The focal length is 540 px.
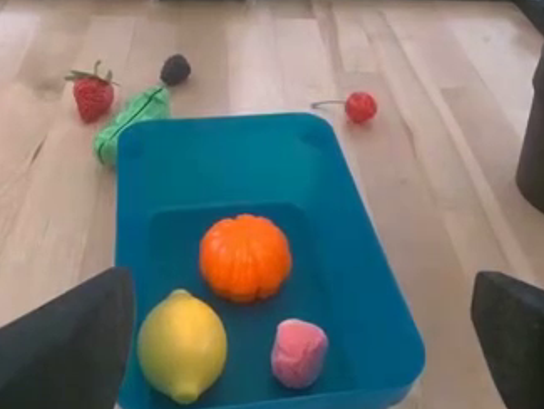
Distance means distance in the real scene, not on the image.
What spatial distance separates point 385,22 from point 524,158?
0.271 metres

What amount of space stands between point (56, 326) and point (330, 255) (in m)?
0.254

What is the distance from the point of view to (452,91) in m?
0.506

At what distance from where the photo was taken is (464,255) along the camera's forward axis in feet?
1.179

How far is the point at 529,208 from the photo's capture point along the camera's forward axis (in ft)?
1.304

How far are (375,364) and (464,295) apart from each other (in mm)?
103

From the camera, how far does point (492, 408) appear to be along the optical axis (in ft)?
0.926

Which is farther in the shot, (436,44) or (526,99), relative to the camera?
(436,44)

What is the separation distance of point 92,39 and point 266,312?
0.362 m

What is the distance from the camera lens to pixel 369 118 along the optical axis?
45.5cm

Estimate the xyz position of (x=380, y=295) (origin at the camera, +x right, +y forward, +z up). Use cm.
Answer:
(5.1, 25.8, -4.3)

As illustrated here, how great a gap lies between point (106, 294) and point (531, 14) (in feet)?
2.180

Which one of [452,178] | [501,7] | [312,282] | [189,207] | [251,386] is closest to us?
[251,386]

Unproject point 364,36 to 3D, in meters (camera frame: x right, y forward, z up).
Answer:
(0.095, 0.577, 0.175)

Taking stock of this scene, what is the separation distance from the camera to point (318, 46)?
0.552 m

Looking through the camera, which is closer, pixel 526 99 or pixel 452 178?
pixel 452 178

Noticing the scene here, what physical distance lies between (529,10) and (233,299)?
52.7 centimetres

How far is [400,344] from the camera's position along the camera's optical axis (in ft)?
0.781

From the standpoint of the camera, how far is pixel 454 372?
295mm

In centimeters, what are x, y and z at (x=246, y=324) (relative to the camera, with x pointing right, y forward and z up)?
(-1.4, 30.1, -6.6)

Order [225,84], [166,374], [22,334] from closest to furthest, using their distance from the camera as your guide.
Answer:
1. [22,334]
2. [166,374]
3. [225,84]

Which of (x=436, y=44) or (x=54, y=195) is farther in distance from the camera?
(x=436, y=44)

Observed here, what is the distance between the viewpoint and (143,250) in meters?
0.333
